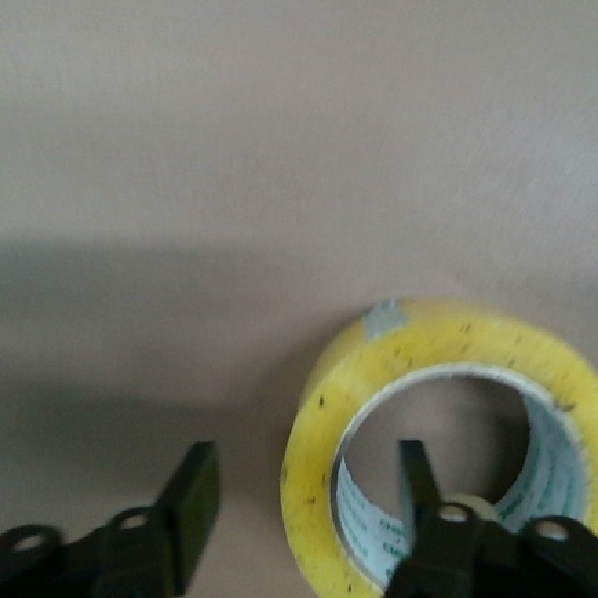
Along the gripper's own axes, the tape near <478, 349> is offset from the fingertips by 50 mm right, 37 mm up and 4 mm back.
